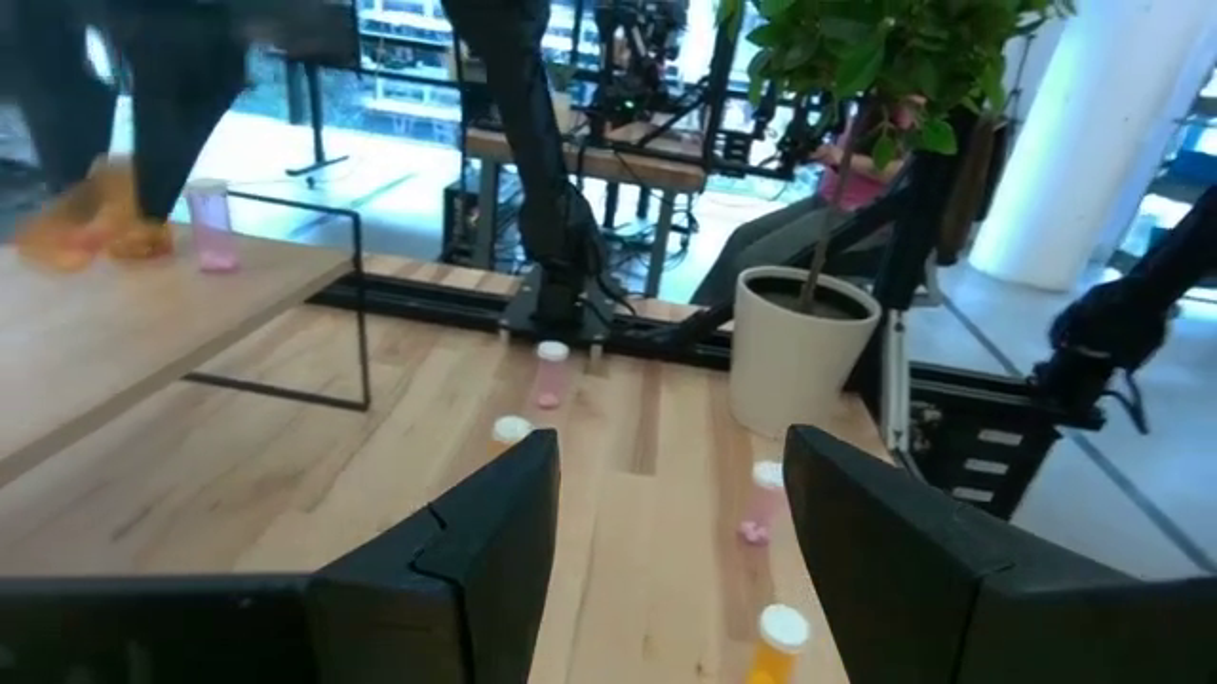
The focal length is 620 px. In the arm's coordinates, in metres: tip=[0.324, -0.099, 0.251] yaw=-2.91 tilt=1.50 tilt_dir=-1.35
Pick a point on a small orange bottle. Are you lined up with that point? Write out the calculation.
Small orange bottle: pixel (784, 626)
Where the gripper would land if lowered straight down: below the image
Gap right in the image ≈ 0.115 m
Gap up in the image ≈ 0.147 m
Image right, in the arm's axes = (cos(yaw), sin(yaw)) = (cos(-2.91), sin(-2.91)) = (-0.973, -0.230)
Image up, in the arm's axes = (-sin(yaw), cos(yaw)) = (0.230, -0.973)
Move = gap right · image right + gap up · image up = 0.115 · (-0.973, -0.230) + 0.147 · (0.230, -0.973) = (-0.078, -0.169) m
Target = tip + move = (0.324, -0.099) + (-0.078, -0.169) = (0.246, -0.268) m
Length of the move = √((-0.078)² + (-0.169)²) = 0.186 m
Lined up (within 0.02 m)? 0.186 ≥ 0.02, so no
